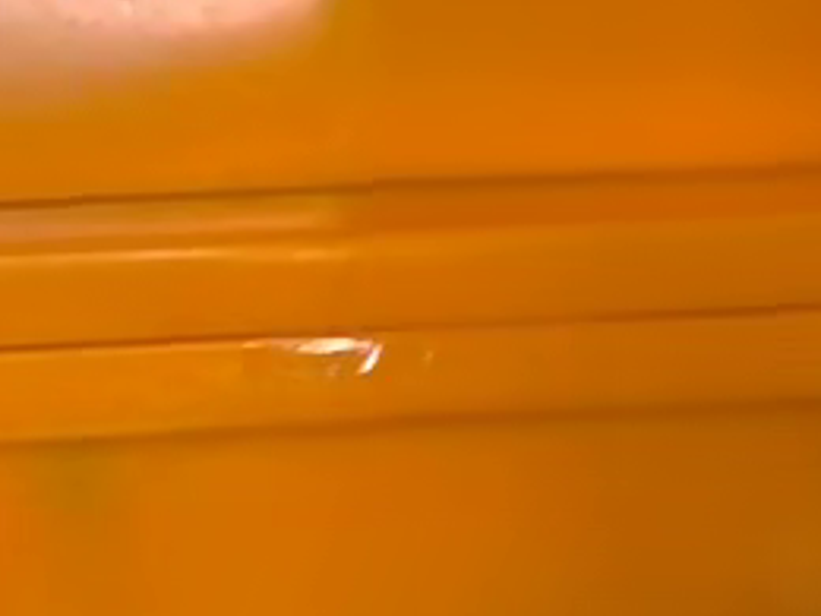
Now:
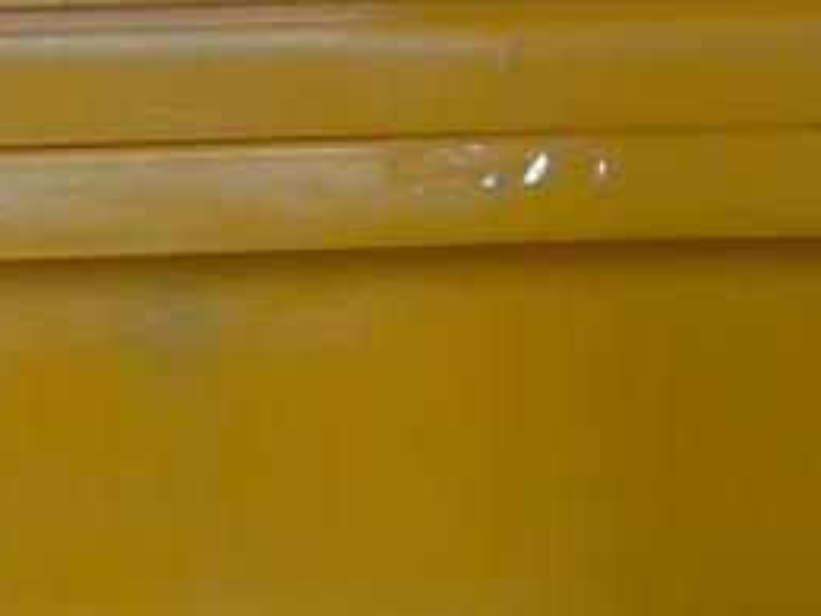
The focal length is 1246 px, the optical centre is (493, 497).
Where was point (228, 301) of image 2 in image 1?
[129, 462]
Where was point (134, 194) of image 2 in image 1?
[24, 398]
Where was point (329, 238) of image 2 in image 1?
[199, 431]
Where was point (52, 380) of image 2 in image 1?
out of view
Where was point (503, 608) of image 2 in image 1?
out of view
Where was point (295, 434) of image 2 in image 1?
[195, 579]
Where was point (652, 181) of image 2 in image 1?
[480, 374]
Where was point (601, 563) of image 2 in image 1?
out of view
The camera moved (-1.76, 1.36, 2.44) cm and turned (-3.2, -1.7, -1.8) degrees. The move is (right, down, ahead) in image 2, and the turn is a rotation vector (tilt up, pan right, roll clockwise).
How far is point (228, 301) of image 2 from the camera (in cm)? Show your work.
In image 1: (129, 462)
Lens distortion: small
With the camera's turn undone = (129, 462) rotated by (3.2, 1.7, 1.8) degrees = (170, 382)
Disparity in y = 382 - 301 = 81 px
Pixels from centre = 382 - 497 = -115 px
Depth = (focal length * move down - pixels from centre * move ahead) / disparity = (1246 * 1.36 - (-115) * 2.44) / 81 = (1694.56 - (-280.6)) / 81 = 1975.16 / 81 = 24.4 cm
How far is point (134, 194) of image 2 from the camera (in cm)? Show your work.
In image 1: (24, 398)
Lens distortion: small
With the camera's turn undone = (24, 398) rotated by (3.2, 1.7, 1.8) degrees = (67, 315)
Disparity in y = 315 - 194 = 121 px
Pixels from centre = 315 - 497 = -182 px
Depth = (focal length * move down - pixels from centre * move ahead) / disparity = (1246 * 1.36 - (-182) * 2.44) / 121 = (1694.56 - (-444.08)) / 121 = 2138.64 / 121 = 17.7 cm
